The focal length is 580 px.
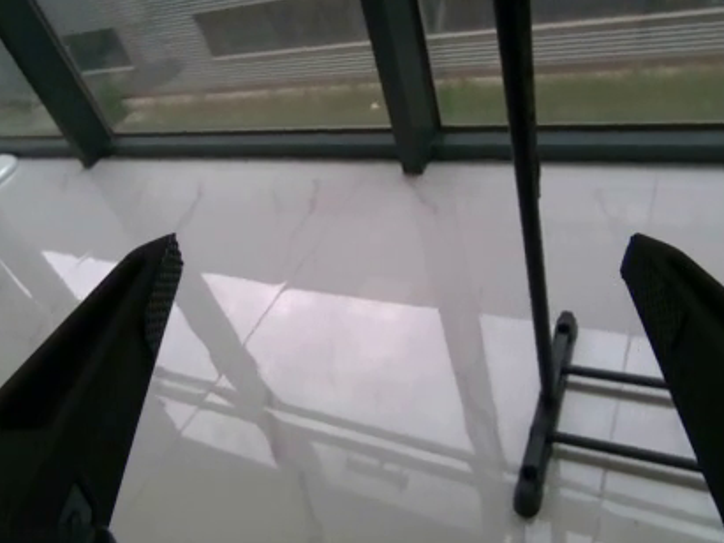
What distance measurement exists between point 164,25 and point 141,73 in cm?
21.7

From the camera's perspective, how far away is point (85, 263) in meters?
1.429

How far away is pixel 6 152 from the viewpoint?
7.090 feet

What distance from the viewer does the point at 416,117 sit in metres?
1.294

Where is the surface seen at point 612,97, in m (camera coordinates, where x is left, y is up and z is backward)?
(-0.532, 0.370, -1.237)

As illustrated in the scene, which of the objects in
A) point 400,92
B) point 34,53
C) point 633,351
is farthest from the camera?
point 34,53

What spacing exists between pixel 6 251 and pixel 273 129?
0.820 meters

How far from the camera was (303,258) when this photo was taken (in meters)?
1.189

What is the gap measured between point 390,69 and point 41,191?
1.284 m

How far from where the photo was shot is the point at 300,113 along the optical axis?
1593 millimetres

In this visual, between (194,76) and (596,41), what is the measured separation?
1.086m

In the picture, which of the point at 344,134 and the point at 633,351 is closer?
the point at 633,351

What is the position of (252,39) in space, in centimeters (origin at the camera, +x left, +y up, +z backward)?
(28.6, 60.4, -149.3)

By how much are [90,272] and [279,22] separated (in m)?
0.772

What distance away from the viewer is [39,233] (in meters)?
1.631

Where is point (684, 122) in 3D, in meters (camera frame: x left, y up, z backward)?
(-0.660, 0.306, -1.192)

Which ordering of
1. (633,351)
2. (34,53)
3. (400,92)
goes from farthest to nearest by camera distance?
(34,53), (400,92), (633,351)

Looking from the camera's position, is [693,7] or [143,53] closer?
[693,7]

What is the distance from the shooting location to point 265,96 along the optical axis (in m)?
1.602

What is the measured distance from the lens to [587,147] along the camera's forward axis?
47.46 inches

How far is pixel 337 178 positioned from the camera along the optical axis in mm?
1355

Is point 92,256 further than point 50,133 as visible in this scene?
No

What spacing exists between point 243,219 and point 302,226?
0.557ft
